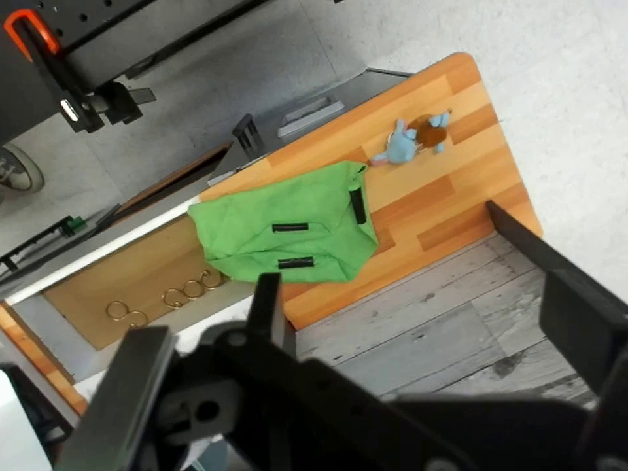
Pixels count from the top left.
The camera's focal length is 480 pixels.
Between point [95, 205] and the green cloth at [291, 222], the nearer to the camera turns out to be the green cloth at [291, 222].
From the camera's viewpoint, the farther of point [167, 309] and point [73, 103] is point [167, 309].
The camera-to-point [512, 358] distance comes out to 48 centimetres.
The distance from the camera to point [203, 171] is 93 centimetres.
